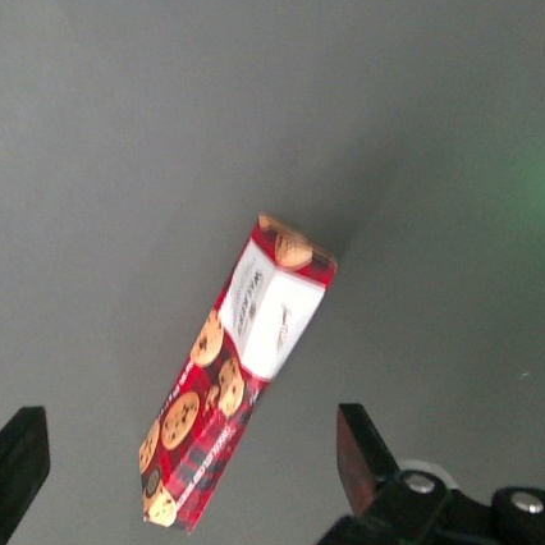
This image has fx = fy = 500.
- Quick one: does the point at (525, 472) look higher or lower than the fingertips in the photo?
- The point at (525, 472) is lower in the photo.
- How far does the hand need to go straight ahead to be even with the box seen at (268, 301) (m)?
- About 0.169 metres along the axis.
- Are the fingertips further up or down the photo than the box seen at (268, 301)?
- The fingertips are further down in the photo.
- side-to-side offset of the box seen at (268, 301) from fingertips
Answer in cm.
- It comes to 4.2 centimetres to the right.
